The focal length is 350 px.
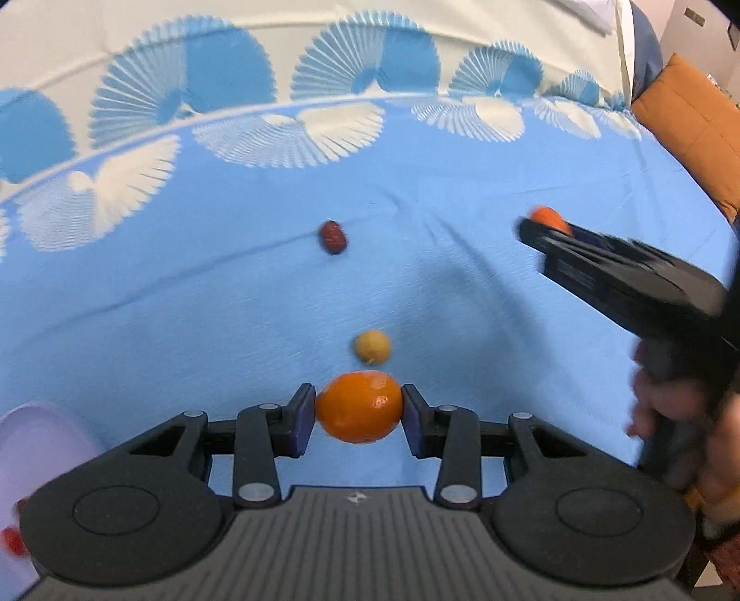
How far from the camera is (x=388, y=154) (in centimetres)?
41.1

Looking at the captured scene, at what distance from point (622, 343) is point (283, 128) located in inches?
19.89

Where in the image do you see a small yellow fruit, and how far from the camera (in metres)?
[372,346], 0.258 metres

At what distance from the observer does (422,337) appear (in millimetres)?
284

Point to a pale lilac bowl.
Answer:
(41, 439)

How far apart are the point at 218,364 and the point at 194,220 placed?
170 millimetres

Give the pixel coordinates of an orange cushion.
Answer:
(693, 134)

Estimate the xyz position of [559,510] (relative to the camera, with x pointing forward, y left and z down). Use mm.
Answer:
(49, -38, 38)

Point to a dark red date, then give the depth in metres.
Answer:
(332, 236), 0.315 metres

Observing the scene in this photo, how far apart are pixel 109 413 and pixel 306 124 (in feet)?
1.396

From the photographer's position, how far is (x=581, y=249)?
0.510 feet

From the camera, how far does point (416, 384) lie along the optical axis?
261 mm

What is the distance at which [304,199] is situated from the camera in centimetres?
35.4

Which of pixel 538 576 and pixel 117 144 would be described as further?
pixel 117 144

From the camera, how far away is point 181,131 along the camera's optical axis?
1.270 feet

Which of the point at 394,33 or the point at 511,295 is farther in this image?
the point at 394,33

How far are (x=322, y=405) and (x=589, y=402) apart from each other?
0.266m

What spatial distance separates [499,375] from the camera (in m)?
0.270

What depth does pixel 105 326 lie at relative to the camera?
0.258 m

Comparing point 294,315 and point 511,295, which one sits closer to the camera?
point 294,315

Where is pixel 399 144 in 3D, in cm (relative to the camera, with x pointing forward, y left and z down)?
(42.6, -5.3, -22.2)
